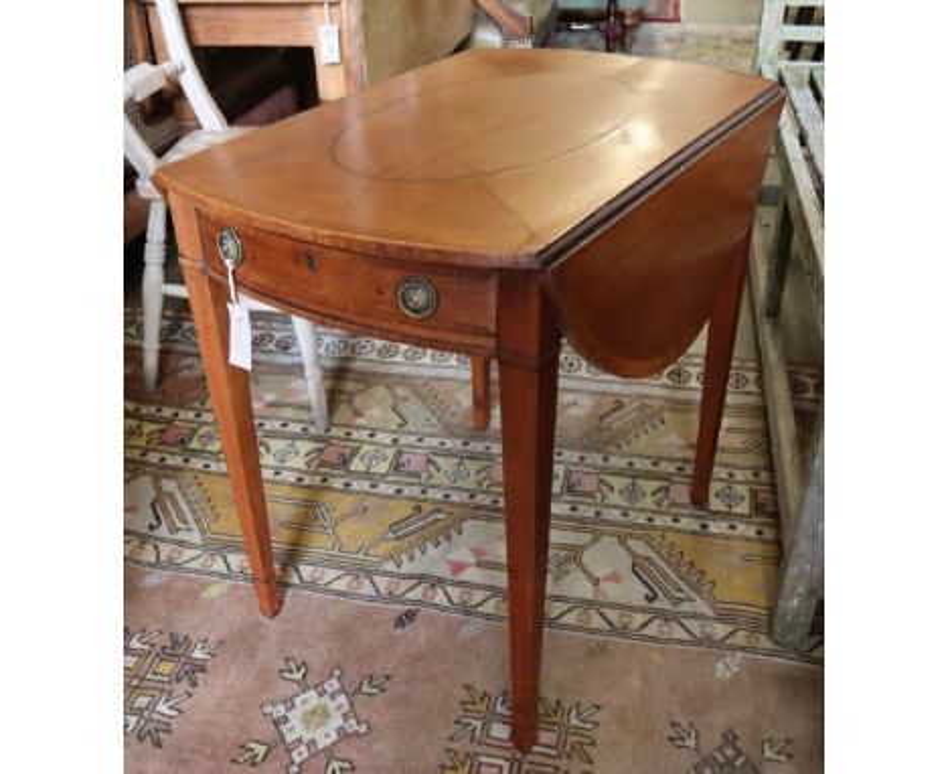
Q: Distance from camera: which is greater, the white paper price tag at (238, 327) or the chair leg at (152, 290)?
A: The chair leg.
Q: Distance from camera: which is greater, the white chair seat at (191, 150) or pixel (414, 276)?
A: The white chair seat at (191, 150).
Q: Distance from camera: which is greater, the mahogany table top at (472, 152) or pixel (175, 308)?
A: Pixel (175, 308).
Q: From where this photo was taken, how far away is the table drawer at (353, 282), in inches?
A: 62.5 in.
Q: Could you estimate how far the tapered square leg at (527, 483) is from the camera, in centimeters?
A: 162.8 cm.
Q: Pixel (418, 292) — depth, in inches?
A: 61.0 in.
